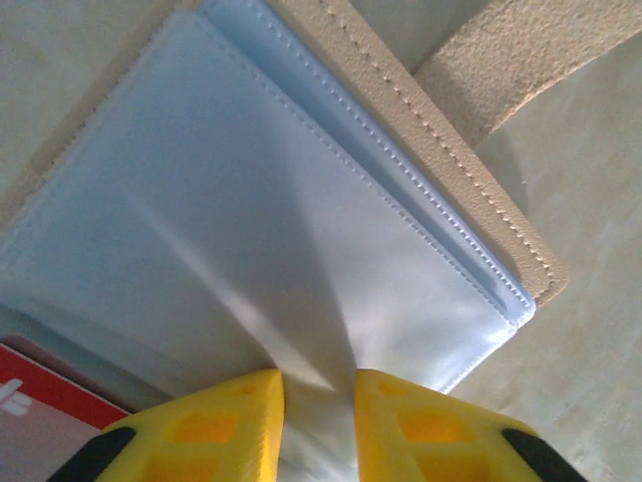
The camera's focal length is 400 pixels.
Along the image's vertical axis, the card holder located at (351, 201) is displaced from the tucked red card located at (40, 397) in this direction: up.
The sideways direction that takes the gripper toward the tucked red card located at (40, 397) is left.
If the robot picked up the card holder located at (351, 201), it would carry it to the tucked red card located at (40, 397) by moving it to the left in the frame.
